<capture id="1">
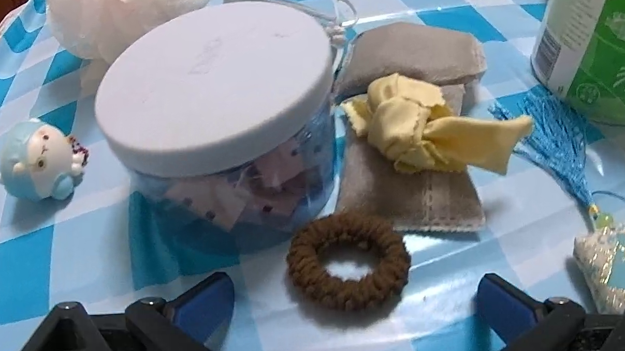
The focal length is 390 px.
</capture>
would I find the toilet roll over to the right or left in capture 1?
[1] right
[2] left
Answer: [1]
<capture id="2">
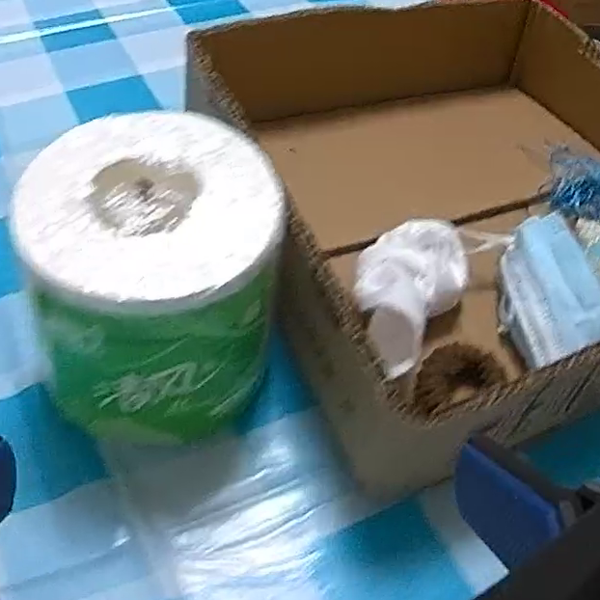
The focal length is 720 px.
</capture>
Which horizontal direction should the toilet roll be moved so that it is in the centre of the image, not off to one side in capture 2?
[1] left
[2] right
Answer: [2]
